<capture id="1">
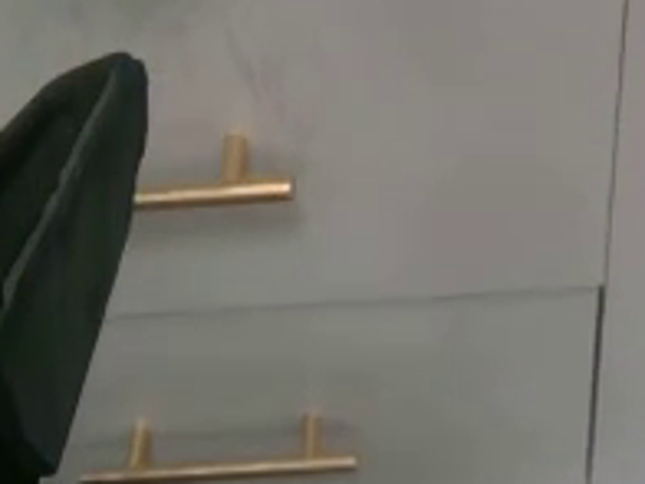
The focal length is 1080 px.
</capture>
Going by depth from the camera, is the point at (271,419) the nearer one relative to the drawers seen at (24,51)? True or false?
False
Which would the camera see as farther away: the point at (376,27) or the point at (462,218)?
The point at (462,218)
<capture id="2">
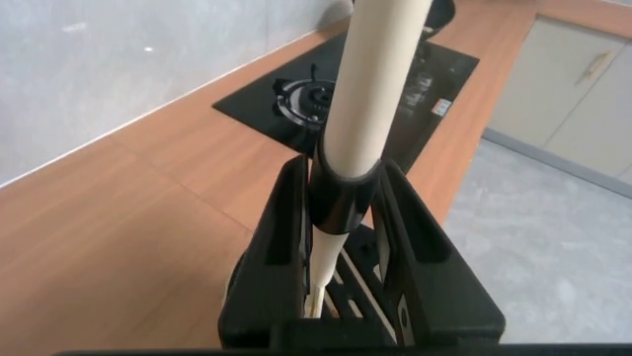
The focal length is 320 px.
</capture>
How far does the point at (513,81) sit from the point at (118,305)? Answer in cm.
190.2 centimetres
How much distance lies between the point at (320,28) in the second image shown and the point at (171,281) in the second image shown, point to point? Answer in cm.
91.4 centimetres
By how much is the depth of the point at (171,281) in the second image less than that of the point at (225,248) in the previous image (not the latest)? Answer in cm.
7.8 centimetres
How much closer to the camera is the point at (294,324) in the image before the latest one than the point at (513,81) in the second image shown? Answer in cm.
111.2 centimetres
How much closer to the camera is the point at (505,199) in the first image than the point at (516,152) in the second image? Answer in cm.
147.2 centimetres
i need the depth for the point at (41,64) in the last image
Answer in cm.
45.9 centimetres
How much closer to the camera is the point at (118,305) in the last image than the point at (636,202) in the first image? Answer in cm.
7.8 centimetres
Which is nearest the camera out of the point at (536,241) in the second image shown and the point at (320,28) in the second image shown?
The point at (320,28) in the second image shown
